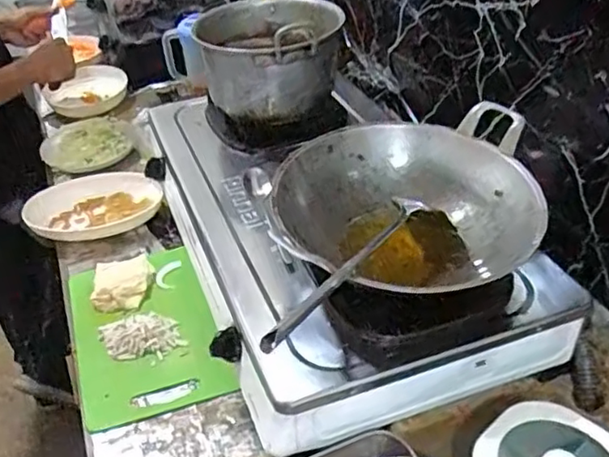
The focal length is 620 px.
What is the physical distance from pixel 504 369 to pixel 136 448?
0.43 meters

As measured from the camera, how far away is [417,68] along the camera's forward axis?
105.0 centimetres

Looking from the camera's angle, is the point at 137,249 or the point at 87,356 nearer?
the point at 87,356

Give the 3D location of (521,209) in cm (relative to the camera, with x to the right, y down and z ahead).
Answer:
(23.8, -2.1, 70.9)

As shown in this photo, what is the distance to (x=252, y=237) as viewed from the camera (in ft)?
2.78

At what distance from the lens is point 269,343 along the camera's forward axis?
1.704 ft

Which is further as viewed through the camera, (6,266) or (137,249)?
(6,266)

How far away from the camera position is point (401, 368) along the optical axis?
0.66 meters

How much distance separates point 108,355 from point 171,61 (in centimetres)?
76.9

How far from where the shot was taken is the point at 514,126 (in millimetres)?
777

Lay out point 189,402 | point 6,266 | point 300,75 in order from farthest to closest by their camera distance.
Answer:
point 6,266 > point 300,75 > point 189,402

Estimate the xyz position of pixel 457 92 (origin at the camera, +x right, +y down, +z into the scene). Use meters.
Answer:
(0.221, -0.198, 0.928)

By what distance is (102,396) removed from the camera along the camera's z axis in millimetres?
765

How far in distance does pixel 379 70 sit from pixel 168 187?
1.415 ft

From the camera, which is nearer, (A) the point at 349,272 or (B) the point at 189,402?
(A) the point at 349,272

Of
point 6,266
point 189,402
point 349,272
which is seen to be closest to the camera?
point 349,272

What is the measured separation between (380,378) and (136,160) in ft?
2.51

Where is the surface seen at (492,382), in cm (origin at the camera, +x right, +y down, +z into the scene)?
(21.3, 17.5, 73.1)

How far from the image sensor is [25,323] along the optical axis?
62.70 inches

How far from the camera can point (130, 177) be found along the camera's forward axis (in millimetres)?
1104

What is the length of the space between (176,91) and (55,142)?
338mm

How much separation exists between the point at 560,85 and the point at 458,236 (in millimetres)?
205

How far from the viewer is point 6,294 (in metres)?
1.55
